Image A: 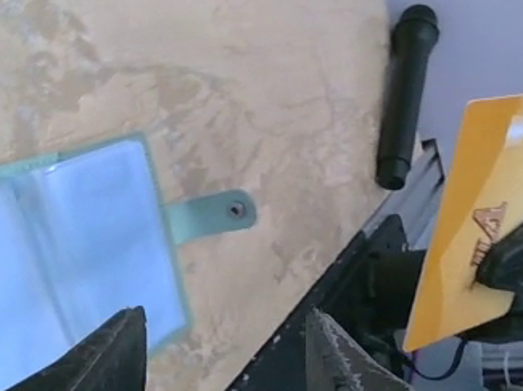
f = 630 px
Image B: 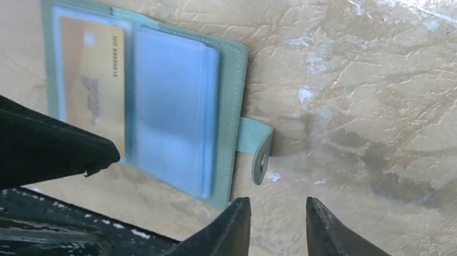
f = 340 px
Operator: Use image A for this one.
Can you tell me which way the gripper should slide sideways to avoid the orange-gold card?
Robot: left
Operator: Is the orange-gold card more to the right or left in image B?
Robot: left
